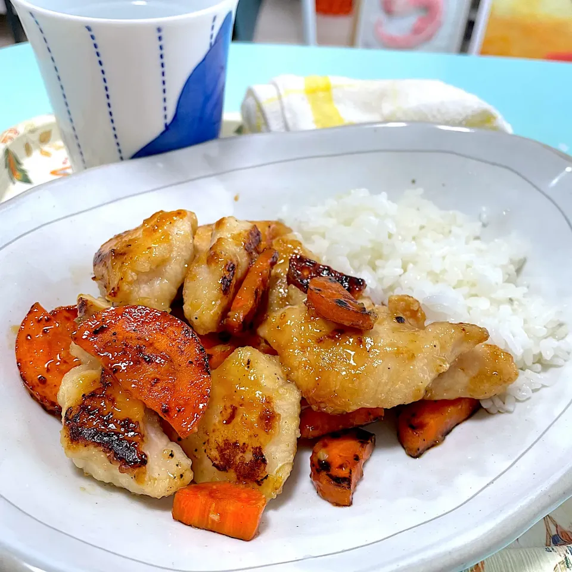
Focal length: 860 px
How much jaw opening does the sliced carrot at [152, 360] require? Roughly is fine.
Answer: about 1 inch
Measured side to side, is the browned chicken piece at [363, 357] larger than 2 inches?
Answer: no
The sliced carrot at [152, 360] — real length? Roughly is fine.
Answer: about 2 inches
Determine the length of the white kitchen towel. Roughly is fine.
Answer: about 6 inches
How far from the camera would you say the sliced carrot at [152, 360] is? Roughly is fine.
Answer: about 12 inches
